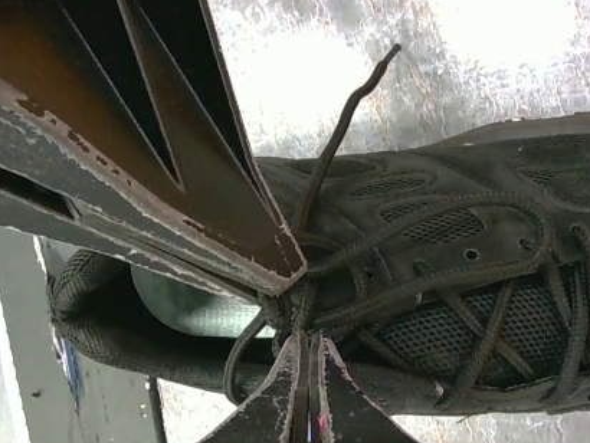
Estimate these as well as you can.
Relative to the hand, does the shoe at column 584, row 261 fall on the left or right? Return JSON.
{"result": "right"}
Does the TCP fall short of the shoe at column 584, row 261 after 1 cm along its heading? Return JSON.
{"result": true}
